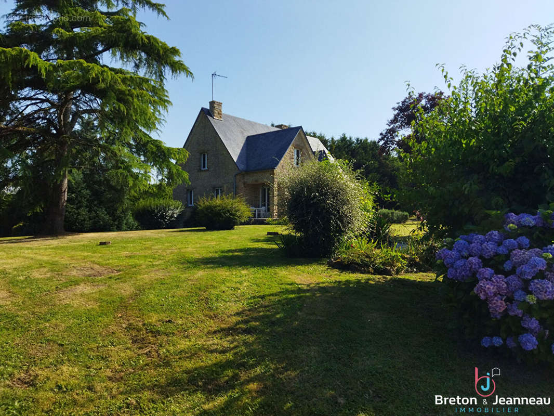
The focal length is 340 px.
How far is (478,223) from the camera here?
4625 millimetres

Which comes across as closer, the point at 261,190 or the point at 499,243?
the point at 499,243

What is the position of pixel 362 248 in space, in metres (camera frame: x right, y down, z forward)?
(1.92, 0.92, 7.61)

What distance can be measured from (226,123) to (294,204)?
19.9 meters

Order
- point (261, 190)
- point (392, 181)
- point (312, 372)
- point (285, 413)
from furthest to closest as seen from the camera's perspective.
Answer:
point (392, 181)
point (261, 190)
point (312, 372)
point (285, 413)

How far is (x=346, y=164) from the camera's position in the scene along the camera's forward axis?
8.73 m

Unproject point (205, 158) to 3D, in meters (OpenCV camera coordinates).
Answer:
(-5.53, -3.81, 25.97)

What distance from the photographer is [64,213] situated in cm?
1373

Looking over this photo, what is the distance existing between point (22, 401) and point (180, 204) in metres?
17.2

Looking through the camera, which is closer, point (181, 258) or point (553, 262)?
point (553, 262)

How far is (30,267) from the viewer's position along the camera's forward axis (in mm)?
6312

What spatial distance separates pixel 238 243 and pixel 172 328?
6279 mm

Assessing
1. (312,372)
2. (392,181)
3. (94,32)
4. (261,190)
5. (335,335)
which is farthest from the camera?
(392,181)

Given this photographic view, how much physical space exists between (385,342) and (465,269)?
1.17m

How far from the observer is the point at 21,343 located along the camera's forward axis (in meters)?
3.53

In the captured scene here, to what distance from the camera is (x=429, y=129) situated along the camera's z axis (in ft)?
19.0

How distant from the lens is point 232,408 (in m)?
2.62

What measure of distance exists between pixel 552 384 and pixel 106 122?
14059 mm

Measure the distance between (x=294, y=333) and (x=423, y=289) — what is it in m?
2.88

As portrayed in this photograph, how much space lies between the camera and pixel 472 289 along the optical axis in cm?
333

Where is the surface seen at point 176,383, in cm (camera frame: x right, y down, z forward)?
(-87, 152, 294)

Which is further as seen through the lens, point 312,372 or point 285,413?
point 312,372

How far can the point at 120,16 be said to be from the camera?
42.0 feet
